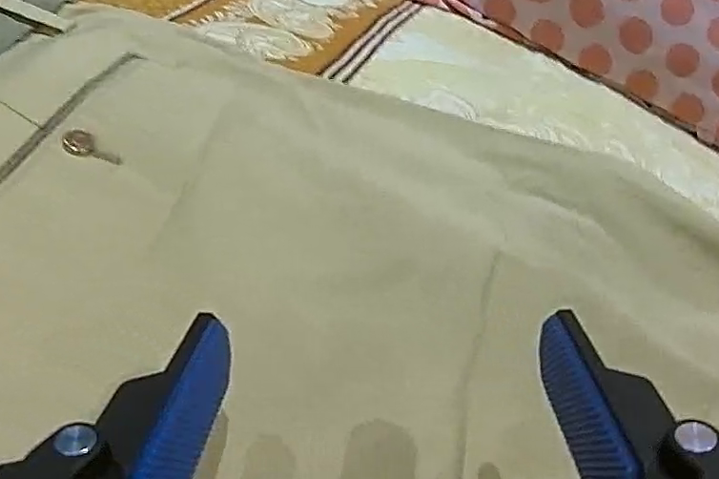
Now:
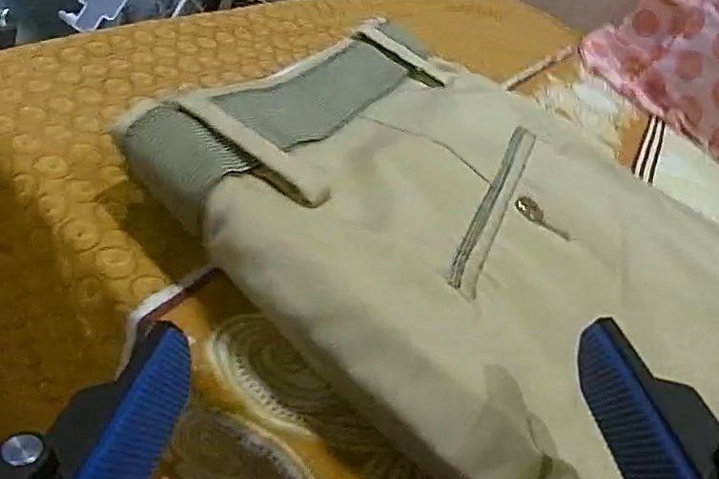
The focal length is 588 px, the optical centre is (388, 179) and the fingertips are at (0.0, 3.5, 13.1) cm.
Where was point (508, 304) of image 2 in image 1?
[9, 247]
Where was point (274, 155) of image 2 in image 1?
out of view
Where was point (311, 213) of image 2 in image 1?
out of view
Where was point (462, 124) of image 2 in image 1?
[44, 70]
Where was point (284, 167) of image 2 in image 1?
out of view
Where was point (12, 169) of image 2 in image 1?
out of view
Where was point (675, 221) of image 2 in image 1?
[321, 117]
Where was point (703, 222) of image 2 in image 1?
[387, 107]
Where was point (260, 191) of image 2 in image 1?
out of view
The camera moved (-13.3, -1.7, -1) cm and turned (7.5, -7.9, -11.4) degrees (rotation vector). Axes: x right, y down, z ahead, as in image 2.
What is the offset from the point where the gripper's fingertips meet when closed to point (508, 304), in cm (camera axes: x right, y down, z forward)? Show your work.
Match in image 1: (9, 247)
Lens distortion: too large to triangulate
Estimated depth ≈ 16.2 cm
Right of the camera ≈ 3.4 cm
Down from the camera ≈ 3.6 cm
From the fingertips = (right, down, depth) - fingertips = (3.4, 3.6, 16.2) - (0.0, 3.5, 13.1) = (3.4, 0.1, 3.1) cm
Between the fingers? no
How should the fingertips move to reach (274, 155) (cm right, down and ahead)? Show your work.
Match in image 1: out of view, so can't triangulate
Estimated depth ≈ 15.5 cm
Right of the camera = (x - centre x) · depth / focal length = (274 - 388) · 15.5 / 588 = -3.0 cm
Down from the camera = (y - centre y) · depth / focal length = (155 - 179) · 15.5 / 588 = -0.6 cm
From the fingertips = (right, down, depth) - fingertips = (-3.0, -0.6, 15.5) - (0.0, 3.5, 13.1) = (-3.0, -4.1, 2.4) cm
Between the fingers? no
